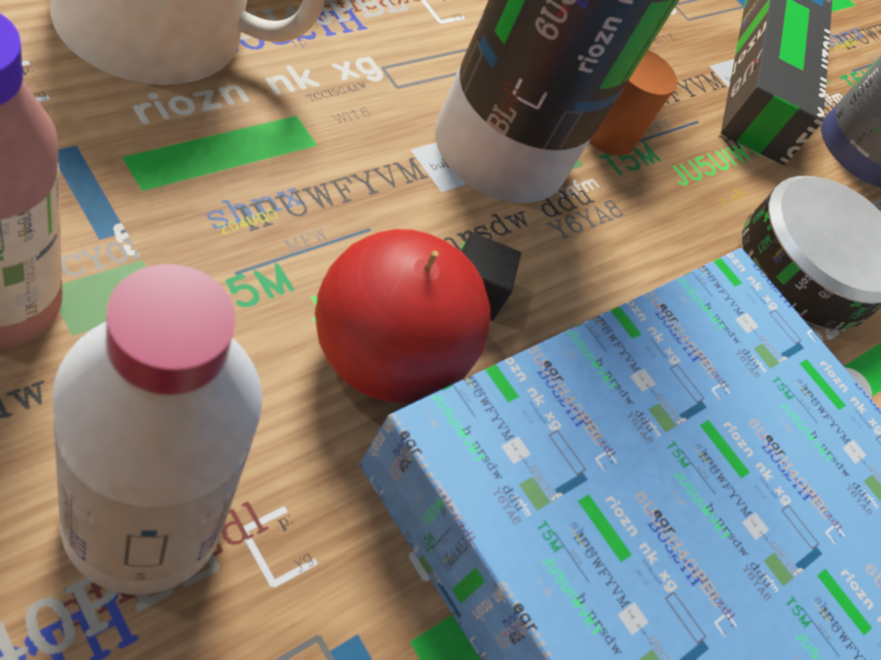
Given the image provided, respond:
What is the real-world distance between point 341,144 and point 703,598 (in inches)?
10.59

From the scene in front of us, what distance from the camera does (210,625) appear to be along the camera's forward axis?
1.025 feet

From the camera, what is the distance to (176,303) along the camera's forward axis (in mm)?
221

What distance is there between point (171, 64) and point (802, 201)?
0.331 metres

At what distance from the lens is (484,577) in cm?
31.1

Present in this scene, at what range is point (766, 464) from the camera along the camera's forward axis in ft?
1.212

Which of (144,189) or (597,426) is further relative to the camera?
(144,189)

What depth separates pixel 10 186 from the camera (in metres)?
0.275

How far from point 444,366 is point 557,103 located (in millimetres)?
145

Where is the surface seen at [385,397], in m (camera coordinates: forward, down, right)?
(0.355, 0.026, -0.022)

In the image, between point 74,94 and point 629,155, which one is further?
point 629,155

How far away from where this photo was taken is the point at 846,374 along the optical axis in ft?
1.354

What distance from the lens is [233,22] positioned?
0.437 m

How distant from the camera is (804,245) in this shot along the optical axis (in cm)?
46.9

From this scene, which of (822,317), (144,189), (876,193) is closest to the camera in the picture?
(144,189)

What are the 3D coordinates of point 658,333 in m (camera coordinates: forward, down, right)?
(0.390, 0.001, 0.093)

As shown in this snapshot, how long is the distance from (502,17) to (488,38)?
0.59 inches

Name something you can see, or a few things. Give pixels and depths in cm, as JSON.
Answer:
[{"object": "cylinder", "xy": [636, 106], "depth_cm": 48.5}]
